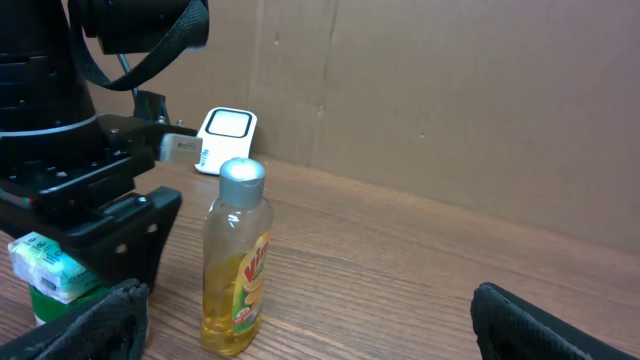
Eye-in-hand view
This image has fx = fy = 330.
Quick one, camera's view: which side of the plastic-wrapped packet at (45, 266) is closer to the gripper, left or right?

Right

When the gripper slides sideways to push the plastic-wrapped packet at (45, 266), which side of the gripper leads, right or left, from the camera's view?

Left

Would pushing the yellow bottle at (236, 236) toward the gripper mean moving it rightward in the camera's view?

Yes

